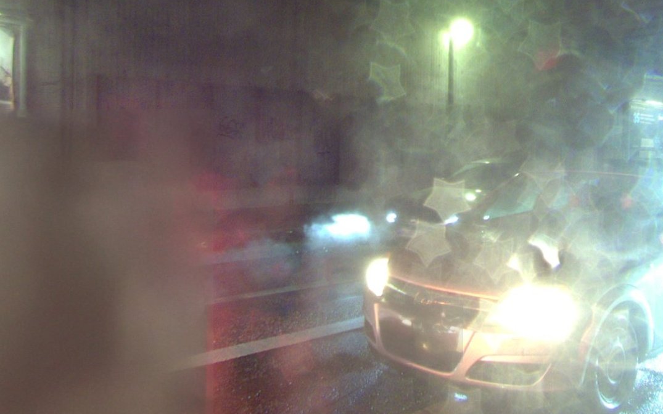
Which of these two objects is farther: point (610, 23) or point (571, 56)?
point (571, 56)

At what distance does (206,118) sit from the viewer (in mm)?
12000

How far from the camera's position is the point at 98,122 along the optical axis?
35.3 feet

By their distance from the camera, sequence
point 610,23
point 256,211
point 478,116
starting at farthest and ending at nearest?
point 610,23, point 478,116, point 256,211

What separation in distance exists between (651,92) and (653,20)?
7.61 meters

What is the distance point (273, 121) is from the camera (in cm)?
1288

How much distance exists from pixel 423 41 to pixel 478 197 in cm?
1125

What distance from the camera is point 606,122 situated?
21.6m

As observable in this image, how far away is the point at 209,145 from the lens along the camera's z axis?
12.1 metres

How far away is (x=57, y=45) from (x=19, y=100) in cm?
109

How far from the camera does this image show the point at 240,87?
487 inches

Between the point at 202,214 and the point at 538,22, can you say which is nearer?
the point at 202,214

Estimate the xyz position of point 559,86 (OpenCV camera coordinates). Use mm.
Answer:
(7622, -3836, 19665)

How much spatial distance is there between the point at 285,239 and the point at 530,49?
12575 millimetres

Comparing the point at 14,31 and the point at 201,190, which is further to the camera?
the point at 201,190

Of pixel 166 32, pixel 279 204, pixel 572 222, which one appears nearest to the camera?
pixel 572 222

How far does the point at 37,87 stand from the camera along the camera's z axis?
10.2 m

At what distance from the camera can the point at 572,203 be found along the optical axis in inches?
206

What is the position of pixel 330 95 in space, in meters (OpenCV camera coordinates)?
(0.00, -2.45, 13.80)

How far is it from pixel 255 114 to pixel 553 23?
37.2 feet

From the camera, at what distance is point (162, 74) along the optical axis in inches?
448

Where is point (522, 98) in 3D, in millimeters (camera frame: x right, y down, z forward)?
(5922, -3221, 18348)

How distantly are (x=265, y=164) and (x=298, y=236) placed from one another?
3796 mm
